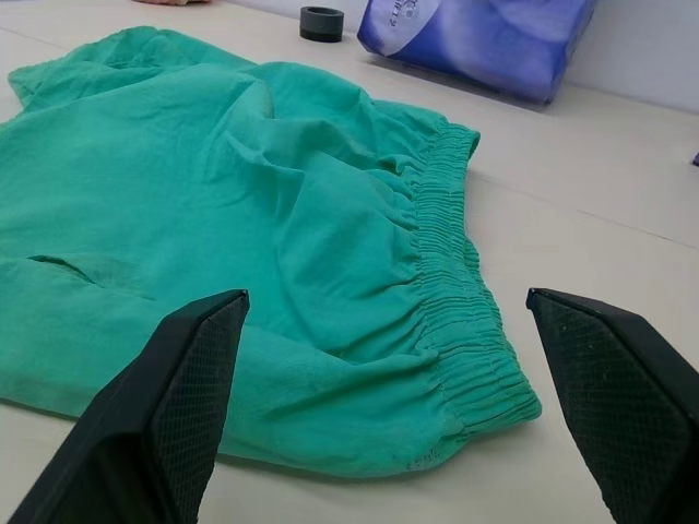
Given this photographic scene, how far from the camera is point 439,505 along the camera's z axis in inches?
4.84

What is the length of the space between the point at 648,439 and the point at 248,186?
208 mm

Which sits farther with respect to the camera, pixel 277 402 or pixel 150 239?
pixel 150 239

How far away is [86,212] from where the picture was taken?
0.713 feet

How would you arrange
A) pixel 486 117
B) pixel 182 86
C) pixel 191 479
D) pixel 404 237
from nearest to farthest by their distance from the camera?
pixel 191 479 → pixel 404 237 → pixel 182 86 → pixel 486 117

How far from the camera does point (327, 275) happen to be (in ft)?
0.608

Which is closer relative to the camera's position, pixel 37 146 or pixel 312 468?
pixel 312 468

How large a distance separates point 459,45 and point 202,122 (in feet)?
1.039

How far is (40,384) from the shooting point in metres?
0.139

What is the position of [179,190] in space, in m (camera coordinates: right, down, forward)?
(-0.091, -0.040, 0.238)

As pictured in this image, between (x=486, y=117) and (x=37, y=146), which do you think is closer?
(x=37, y=146)

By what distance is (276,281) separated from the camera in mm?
191

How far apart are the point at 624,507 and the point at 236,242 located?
0.583 feet

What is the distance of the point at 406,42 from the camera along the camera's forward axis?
1.588 feet

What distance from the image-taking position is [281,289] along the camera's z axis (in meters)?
0.187

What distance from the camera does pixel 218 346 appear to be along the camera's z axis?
83mm

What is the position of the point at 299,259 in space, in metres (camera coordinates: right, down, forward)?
(-0.019, -0.001, 0.189)

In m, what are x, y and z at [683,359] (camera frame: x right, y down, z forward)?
(0.053, 0.015, 0.066)

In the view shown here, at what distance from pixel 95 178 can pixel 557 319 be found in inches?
9.62

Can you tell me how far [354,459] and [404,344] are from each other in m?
0.046

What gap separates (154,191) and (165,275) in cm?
7.0

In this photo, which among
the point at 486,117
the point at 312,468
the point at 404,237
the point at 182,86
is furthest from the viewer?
the point at 486,117

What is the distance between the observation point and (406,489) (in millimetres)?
127
